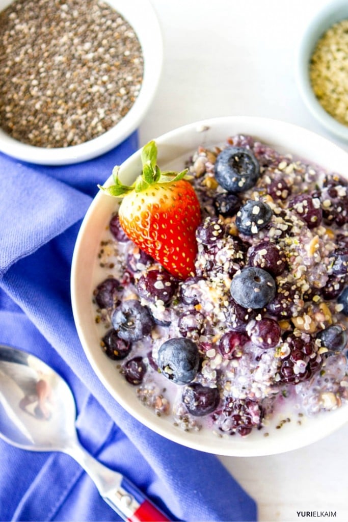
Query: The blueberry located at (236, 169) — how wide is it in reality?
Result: ~0.7 inches
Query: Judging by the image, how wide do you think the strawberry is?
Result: ~1.1 inches
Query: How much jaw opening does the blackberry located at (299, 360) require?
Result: ~0.6 inches
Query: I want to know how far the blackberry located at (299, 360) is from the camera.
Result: ~11.1 inches
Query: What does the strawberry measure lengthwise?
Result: ~1.9 inches
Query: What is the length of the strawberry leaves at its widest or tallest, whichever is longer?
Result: ~1.2 inches
